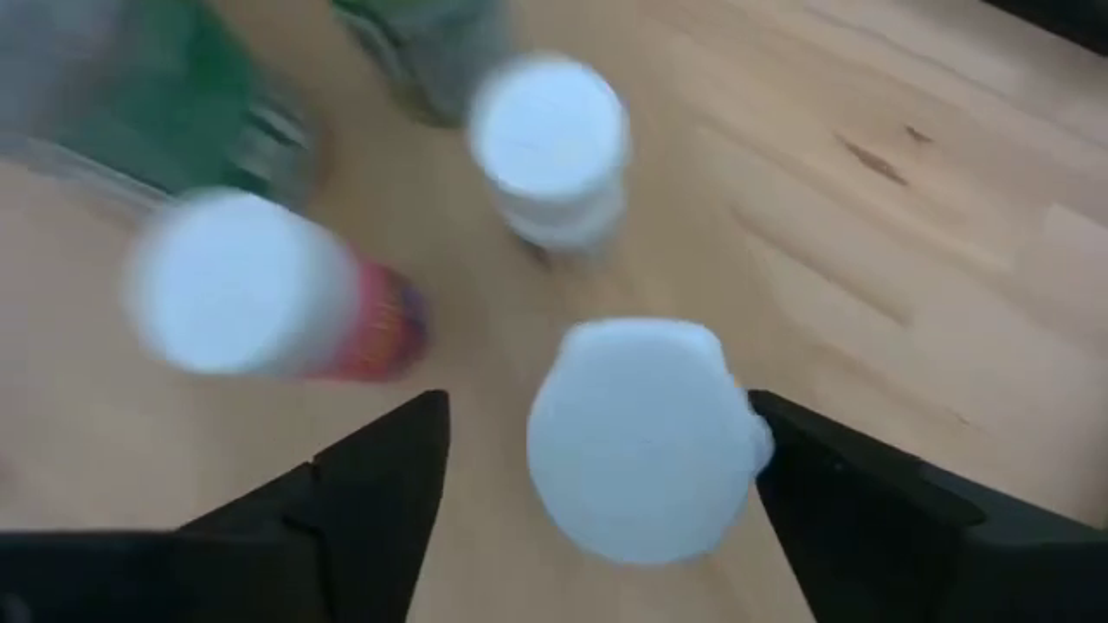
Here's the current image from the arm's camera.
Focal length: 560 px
Carrying the white bottle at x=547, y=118 to the white cap at x=244, y=274 means a horizontal move to the left in the frame.
Along the image's vertical axis, the white cap at x=244, y=274 is displaced from the white bottle in this direction: down.
